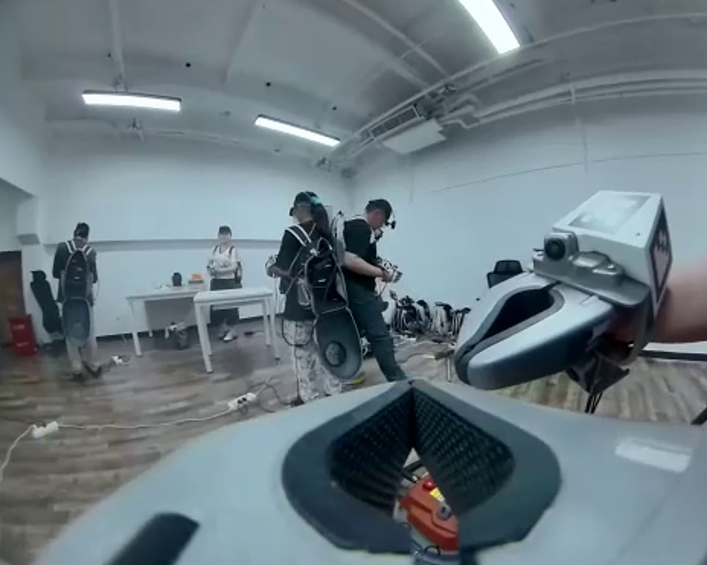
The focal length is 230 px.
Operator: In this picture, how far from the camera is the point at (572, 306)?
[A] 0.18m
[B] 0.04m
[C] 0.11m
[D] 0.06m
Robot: [C] 0.11m
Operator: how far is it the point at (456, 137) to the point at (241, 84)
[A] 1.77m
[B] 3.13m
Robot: [B] 3.13m
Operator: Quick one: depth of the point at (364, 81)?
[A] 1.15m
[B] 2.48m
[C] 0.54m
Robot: [B] 2.48m
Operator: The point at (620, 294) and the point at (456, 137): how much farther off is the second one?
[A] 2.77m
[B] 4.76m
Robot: [A] 2.77m
